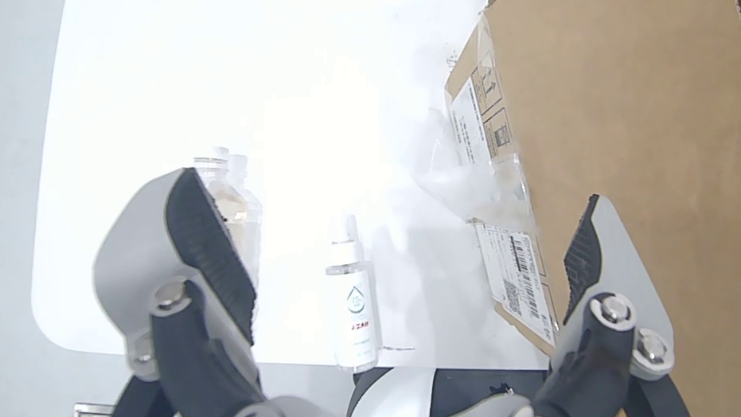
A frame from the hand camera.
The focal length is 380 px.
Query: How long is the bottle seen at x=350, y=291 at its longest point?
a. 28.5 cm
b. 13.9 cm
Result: b
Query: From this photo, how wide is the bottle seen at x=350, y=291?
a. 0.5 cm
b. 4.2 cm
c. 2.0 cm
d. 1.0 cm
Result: b
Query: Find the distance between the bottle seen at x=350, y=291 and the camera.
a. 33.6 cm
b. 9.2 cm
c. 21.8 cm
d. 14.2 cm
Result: a
